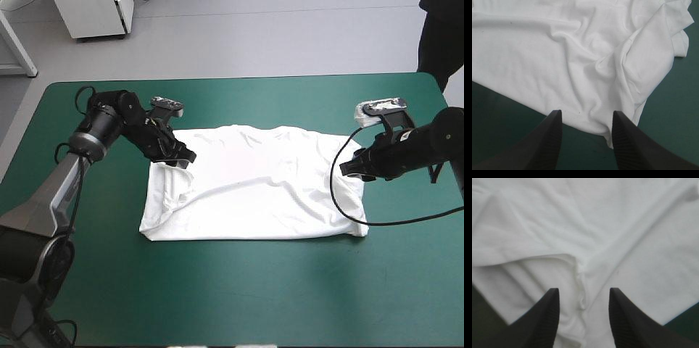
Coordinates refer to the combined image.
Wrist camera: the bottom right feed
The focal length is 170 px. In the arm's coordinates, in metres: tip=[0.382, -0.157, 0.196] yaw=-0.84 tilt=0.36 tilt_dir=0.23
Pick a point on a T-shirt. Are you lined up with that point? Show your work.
T-shirt: pixel (582, 273)
Going straight down, the gripper lands at: (569, 274)
Offset right in the picture ≈ 0.017 m
Offset up in the picture ≈ 0.001 m
Picture right, in the arm's axes = (cos(yaw), sin(yaw)) = (cos(-0.84), sin(-0.84)) = (0.667, -0.745)
Picture up, in the arm's axes = (-sin(yaw), cos(yaw)) = (0.745, 0.667)
Move = offset right × picture right + offset up × picture up = 0.017 × (0.667, -0.745) + 0.001 × (0.745, 0.667) = (0.012, -0.012) m
New position = tip + move = (0.382, -0.157) + (0.012, -0.012) = (0.394, -0.169) m
Distance to move = √(0.012² + (-0.012)²) = 0.017 m
Lined up (within 0.02 m)? 0.017 < 0.02, so yes
